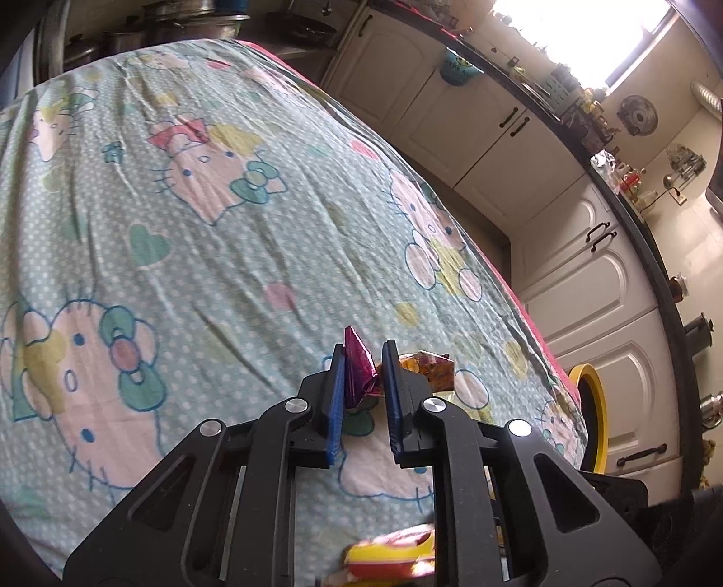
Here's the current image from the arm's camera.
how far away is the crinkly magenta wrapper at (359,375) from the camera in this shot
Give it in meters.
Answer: 0.111 meters
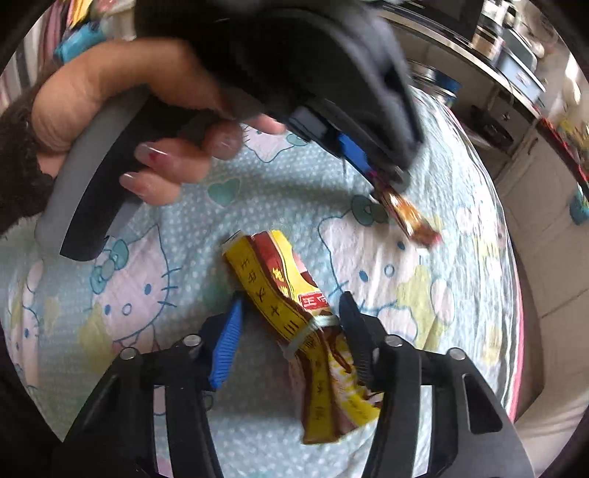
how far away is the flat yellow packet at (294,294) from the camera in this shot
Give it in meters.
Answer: 0.107 meters
